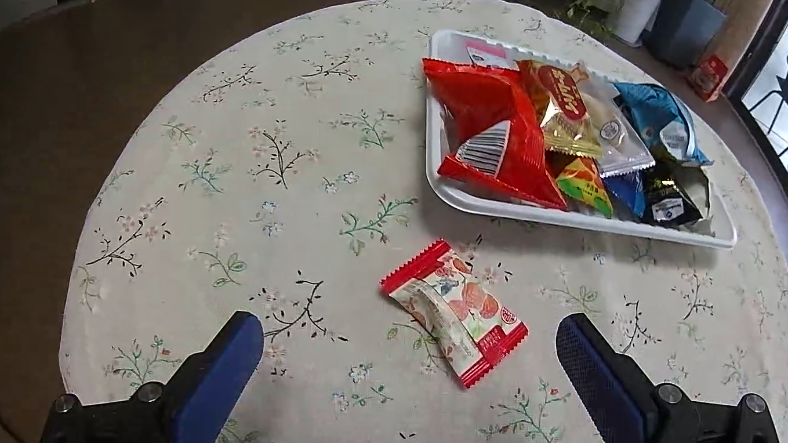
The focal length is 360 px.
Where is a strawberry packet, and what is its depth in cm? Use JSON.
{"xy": [476, 330], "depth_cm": 16.4}
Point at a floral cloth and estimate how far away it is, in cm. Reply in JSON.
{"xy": [269, 189], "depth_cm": 20.7}
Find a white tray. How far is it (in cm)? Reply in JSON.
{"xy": [447, 45], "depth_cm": 28.6}
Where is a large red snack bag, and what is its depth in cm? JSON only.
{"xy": [501, 145], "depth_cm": 17.3}
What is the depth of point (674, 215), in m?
0.215
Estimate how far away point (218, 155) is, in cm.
21.6
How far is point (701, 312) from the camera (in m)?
0.199
